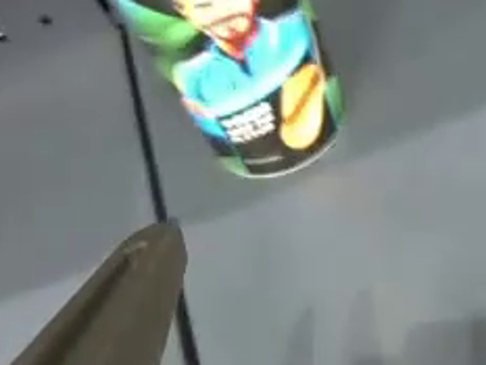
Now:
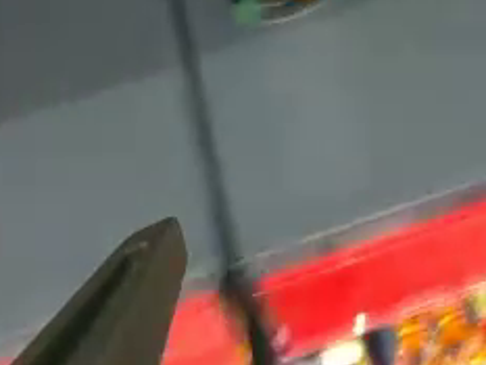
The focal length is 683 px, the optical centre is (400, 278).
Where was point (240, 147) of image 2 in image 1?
out of view
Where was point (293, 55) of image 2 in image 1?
[294, 231]
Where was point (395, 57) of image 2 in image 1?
[424, 236]
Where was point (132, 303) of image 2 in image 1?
on the gripper
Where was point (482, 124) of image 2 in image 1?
out of view
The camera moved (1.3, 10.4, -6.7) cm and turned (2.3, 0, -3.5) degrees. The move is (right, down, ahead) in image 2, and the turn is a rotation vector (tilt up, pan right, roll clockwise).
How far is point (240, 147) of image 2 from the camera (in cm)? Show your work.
In image 1: out of view, so can't triangulate
Depth ≈ 32.1 cm
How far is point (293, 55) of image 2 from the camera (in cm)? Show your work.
In image 1: (294, 231)
Lens distortion: small
Without the rotation = (294, 231) rotated by (-2.3, 0, 3.5) degrees = (296, 252)
Shift in y = 252 − 55 = 197 px
Pixels from centre = 252 − 278 = -26 px
Depth = (focal length × move down − pixels from centre × move ahead) / shift = (683 × 10.4 − (-26) × (-6.7)) / 197 = (7103.2 − 174.2) / 197 = 6929 / 197 = 35.2 cm
